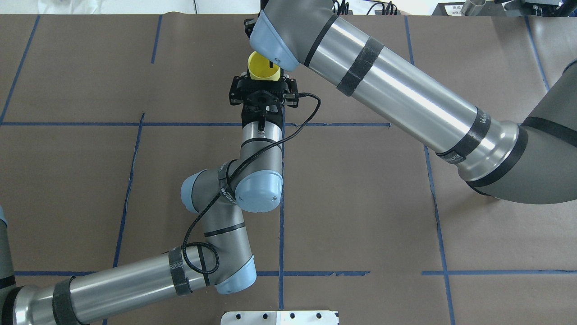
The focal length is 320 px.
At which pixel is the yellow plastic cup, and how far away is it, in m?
(259, 68), 0.635 m
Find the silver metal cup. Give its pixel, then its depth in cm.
(470, 7), 107.6 cm
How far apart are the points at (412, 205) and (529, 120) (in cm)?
43.7
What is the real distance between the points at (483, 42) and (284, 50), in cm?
90.3
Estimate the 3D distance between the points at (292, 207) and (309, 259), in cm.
13.4
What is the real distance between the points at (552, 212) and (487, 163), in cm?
62.4
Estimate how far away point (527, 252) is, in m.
0.786
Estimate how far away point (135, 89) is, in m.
0.933
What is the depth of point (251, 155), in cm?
52.7
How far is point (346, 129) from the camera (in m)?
0.893
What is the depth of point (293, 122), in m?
0.898
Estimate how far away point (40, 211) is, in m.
0.800
